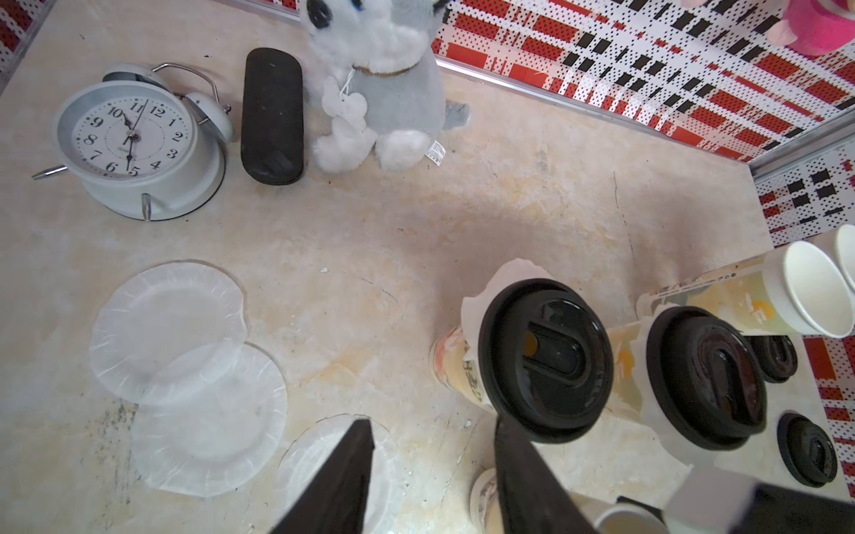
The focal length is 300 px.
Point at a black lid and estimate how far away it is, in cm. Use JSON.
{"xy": [544, 351], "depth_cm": 17.2}
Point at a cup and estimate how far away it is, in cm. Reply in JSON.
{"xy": [687, 388], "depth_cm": 19.1}
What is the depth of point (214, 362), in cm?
27.5
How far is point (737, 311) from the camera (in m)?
0.314
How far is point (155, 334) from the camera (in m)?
0.272
